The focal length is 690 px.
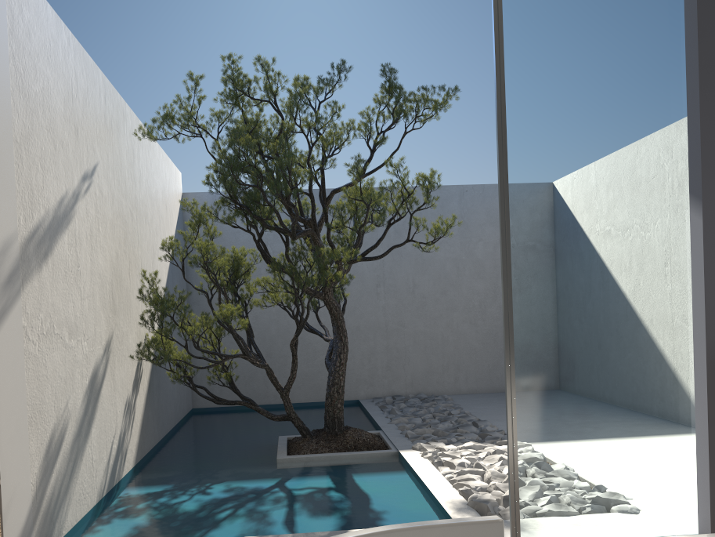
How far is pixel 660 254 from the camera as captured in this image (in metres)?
3.29

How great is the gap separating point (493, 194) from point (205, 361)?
171 inches

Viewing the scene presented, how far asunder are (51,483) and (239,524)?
107 centimetres

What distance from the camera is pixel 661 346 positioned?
3.26 m

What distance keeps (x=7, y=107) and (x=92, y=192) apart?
141 centimetres

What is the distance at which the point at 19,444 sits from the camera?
316 cm

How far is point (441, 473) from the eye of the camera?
4804mm

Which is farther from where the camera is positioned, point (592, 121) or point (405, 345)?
point (405, 345)

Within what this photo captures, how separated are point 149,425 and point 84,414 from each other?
1.95 metres

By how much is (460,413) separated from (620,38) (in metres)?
4.84

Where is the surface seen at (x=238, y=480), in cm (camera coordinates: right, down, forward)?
(-88, 156, 499)

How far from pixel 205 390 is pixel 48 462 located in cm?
249

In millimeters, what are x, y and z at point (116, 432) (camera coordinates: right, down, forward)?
(-1754, 1187, 4923)

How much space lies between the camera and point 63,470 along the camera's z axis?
3.74 metres

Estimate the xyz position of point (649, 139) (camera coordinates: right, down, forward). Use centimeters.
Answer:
(136, -59, 331)

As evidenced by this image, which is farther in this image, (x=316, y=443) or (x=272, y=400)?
(x=272, y=400)

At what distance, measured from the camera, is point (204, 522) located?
4.00 meters

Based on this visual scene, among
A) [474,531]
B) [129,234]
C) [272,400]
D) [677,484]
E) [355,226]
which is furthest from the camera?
[272,400]

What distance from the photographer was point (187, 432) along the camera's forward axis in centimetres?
720

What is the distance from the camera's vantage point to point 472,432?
6.28 m

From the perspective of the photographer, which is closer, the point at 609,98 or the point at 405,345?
the point at 609,98

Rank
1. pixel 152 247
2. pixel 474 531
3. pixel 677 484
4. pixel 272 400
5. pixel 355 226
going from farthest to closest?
pixel 272 400
pixel 152 247
pixel 355 226
pixel 677 484
pixel 474 531

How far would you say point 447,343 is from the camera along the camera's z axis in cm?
910
